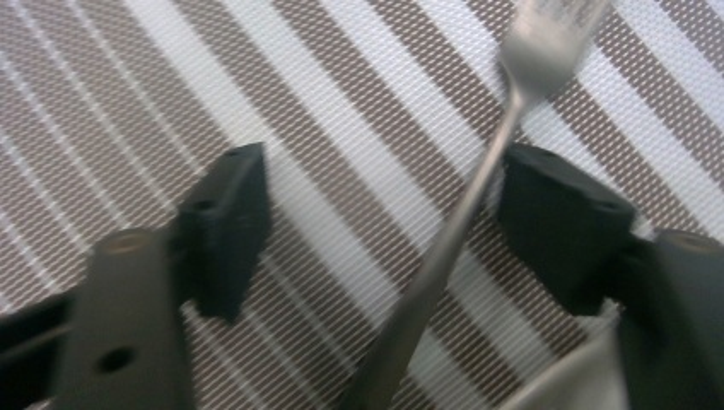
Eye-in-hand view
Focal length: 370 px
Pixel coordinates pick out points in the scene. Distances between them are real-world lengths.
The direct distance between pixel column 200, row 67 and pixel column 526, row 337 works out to 5 inches.
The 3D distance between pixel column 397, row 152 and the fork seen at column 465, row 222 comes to 1 inch.
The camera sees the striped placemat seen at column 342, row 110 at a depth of 4 inches.
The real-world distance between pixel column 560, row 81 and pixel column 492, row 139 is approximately 1 inch.
